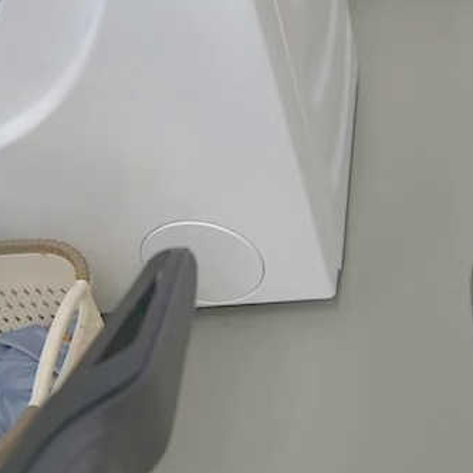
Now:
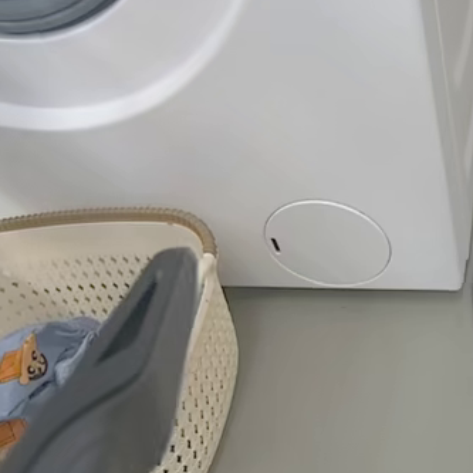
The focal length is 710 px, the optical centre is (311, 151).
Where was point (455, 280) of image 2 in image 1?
[327, 289]
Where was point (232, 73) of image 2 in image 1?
[92, 103]
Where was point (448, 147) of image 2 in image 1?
[303, 163]
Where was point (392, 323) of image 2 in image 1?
[269, 335]
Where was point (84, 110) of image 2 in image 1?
out of view
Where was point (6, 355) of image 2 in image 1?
out of view
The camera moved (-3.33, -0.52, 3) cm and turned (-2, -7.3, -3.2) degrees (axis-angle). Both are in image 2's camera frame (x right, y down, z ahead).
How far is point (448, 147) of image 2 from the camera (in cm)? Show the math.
In image 1: (303, 163)
Lens distortion: small
Corrected for the turn = (303, 163) rotated by (2, 7.3, 3.2) degrees = (394, 140)
Shift in x = 394 - 448 = -54 px
Pixels from centre = 394 - 311 = 83 px
Depth = (focal length × move right - pixels from centre × move ahead) / shift = (710 × (-3.33) - 83 × 3) / (-54) = (-2364.3 - 249) / (-54) = -2613.3 / (-54) = 48.4 cm
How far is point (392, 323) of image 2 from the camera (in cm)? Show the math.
In image 1: (269, 335)
Lens distortion: small
Corrected for the turn = (269, 335) rotated by (2, 7.3, 3.2) degrees = (350, 309)
Shift in x = 350 - 392 = -42 px
Pixels from centre = 350 - 311 = 39 px
Depth = (focal length × move right - pixels from centre × move ahead) / shift = (710 × (-3.33) - 39 × 3) / (-42) = (-2364.3 - 117) / (-42) = -2481.3 / (-42) = 59.1 cm
